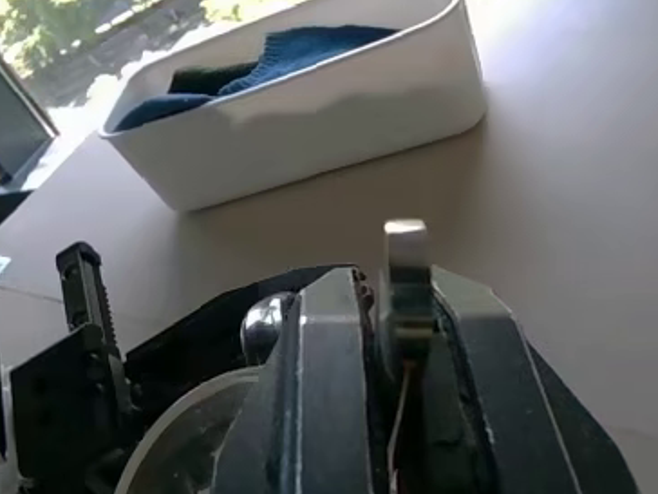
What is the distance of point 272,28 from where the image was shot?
1.789 feet

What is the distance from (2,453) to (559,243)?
290 millimetres

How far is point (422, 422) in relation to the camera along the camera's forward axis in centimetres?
6.7

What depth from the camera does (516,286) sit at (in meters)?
0.367

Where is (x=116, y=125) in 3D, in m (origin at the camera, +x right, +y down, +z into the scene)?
(-0.155, -0.088, 0.517)

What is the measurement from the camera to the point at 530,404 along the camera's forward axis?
0.067 m

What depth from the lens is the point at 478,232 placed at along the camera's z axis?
0.407 metres

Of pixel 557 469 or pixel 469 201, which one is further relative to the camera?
pixel 469 201

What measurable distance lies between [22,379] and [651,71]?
40.3 centimetres

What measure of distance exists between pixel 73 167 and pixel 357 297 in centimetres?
71.1

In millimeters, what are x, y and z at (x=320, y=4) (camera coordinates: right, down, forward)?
(-6, -180, 531)

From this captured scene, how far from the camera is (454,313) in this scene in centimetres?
8.0

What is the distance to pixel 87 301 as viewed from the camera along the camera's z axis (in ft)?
0.720

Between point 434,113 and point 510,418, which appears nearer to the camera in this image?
point 510,418

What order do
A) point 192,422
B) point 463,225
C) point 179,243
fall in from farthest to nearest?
point 179,243
point 463,225
point 192,422

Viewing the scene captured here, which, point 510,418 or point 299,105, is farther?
point 299,105

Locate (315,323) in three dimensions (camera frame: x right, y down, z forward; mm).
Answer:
(-1, 8, 77)

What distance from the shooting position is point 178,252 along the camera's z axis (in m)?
0.529

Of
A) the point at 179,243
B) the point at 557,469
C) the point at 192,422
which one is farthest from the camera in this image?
the point at 179,243

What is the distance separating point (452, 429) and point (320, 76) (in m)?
0.399

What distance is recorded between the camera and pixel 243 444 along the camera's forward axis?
65mm

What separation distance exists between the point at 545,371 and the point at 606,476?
12 millimetres
